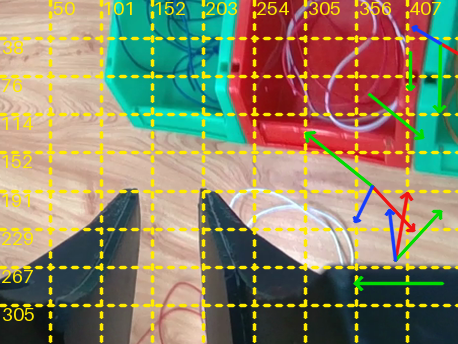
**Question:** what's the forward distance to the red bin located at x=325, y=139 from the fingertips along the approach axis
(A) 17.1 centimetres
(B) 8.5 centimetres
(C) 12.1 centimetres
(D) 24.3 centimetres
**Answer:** C

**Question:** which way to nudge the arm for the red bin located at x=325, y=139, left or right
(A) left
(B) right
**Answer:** B

